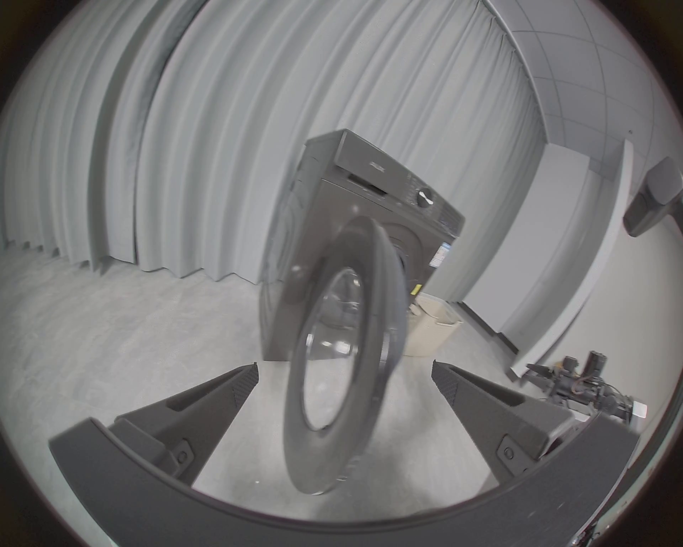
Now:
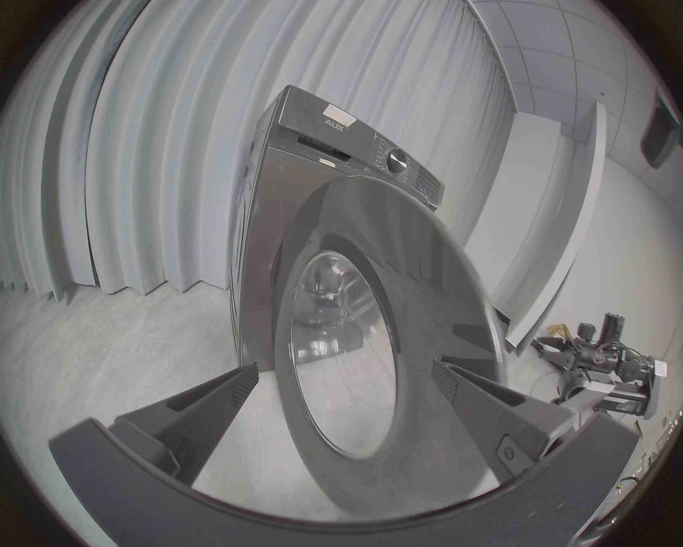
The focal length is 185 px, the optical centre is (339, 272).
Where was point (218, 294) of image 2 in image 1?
[249, 287]
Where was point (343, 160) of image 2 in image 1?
[380, 195]
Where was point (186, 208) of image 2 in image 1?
[232, 207]
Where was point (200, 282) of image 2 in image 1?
[232, 274]
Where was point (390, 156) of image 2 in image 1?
[419, 193]
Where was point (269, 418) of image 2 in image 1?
[281, 402]
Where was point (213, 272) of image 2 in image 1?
[246, 267]
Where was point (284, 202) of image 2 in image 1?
[329, 224]
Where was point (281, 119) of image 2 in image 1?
[336, 159]
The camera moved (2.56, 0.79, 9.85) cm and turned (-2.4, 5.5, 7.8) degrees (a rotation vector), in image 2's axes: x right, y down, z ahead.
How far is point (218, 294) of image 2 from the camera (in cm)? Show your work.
Same point in image 1: (249, 287)
Lens distortion: too large to triangulate
Estimated depth ≈ 88.9 cm
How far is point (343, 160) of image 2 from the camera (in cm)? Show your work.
Same point in image 1: (380, 195)
Lens distortion: too large to triangulate
Estimated depth ≈ 35.9 cm
